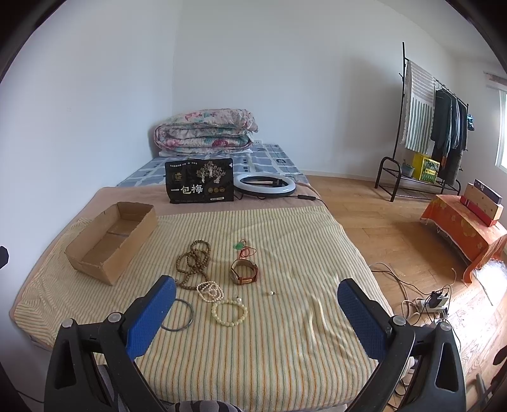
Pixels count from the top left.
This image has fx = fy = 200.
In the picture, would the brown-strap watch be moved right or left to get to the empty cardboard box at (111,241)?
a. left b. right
a.
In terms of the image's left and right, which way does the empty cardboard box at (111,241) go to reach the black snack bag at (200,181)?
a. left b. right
b.
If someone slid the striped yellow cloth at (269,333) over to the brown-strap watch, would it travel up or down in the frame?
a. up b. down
a.
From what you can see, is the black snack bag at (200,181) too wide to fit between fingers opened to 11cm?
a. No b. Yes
b.
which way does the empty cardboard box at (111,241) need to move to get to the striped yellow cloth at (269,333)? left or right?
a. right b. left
a.
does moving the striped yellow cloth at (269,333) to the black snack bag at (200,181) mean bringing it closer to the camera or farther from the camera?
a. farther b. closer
a.
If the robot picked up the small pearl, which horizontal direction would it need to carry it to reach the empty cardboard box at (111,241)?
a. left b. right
a.
